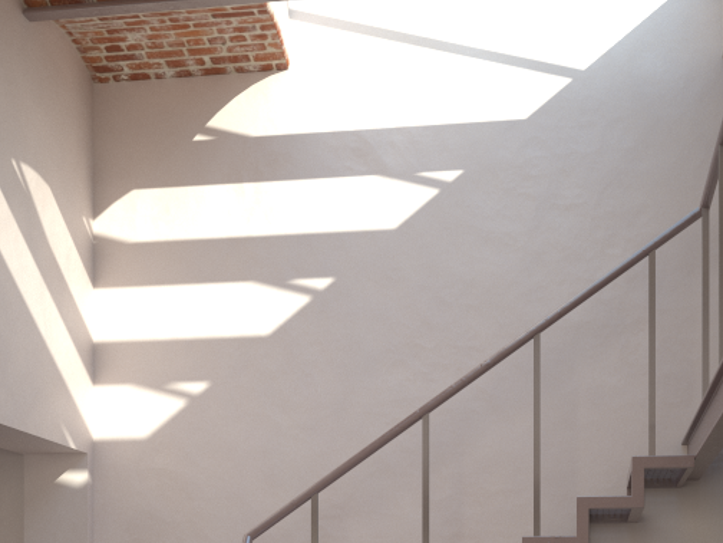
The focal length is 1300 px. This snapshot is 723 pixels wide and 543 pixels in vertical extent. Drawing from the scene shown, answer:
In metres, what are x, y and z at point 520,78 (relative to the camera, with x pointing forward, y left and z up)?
(7.57, -0.86, 1.00)

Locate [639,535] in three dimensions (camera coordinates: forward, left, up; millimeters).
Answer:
(6814, -1481, -1365)

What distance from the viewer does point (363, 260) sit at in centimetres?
747

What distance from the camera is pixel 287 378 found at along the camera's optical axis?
24.2ft

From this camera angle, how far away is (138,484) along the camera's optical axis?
7.37m

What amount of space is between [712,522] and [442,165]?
2435 mm

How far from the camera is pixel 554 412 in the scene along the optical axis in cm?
706

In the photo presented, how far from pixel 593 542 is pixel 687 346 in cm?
114

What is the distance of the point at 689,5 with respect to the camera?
24.6ft

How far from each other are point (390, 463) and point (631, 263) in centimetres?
176

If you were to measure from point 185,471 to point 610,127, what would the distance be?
297 cm

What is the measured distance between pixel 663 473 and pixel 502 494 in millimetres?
880

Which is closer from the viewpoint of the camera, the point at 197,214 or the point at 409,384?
the point at 409,384

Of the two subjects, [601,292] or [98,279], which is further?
[98,279]

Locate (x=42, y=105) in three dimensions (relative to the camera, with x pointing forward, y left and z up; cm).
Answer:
(724, 166, 82)

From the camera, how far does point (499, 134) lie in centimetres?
752

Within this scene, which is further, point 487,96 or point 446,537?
point 487,96

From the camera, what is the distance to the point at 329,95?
25.4 ft

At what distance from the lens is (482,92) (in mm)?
7591

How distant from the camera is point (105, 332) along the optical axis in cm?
763

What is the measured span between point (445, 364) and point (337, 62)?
1797mm
